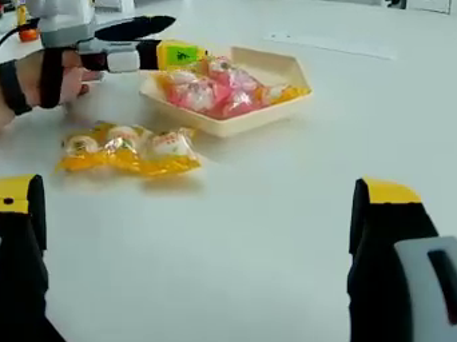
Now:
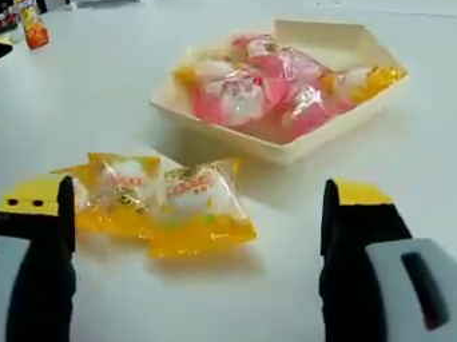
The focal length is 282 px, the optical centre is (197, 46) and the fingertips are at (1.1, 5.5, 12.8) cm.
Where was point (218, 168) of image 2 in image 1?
[181, 132]
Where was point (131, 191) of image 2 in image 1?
[129, 142]
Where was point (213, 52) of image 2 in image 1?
[183, 65]
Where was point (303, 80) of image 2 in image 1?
[241, 89]
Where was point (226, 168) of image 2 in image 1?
[186, 133]
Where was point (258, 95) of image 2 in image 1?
[210, 93]
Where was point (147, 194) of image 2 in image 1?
[138, 144]
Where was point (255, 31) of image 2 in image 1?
[216, 53]
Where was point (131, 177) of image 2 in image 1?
[128, 134]
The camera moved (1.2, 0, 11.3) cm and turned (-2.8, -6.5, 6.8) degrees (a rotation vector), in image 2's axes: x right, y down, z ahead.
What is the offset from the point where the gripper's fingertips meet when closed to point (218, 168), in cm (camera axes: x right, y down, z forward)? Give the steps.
Match in image 1: (181, 132)
Lens distortion: too large to triangulate
Depth ≈ 14.5 cm
Right of the camera ≈ 1.1 cm
Down from the camera ≈ 6.7 cm
Offset = (right, down, depth) - fingertips = (1.1, 6.7, 14.5) - (1.1, 5.5, 12.8) = (0.0, 1.2, 1.7) cm
Between the fingers? no
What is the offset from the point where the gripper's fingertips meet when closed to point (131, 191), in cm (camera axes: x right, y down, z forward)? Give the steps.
Match in image 1: (129, 142)
Lens distortion: too large to triangulate
Depth ≈ 14.0 cm
Right of the camera ≈ -3.7 cm
Down from the camera ≈ 8.1 cm
Offset = (right, down, depth) - fingertips = (-3.7, 8.1, 14.0) - (1.1, 5.5, 12.8) = (-4.8, 2.6, 1.2) cm
Between the fingers? no
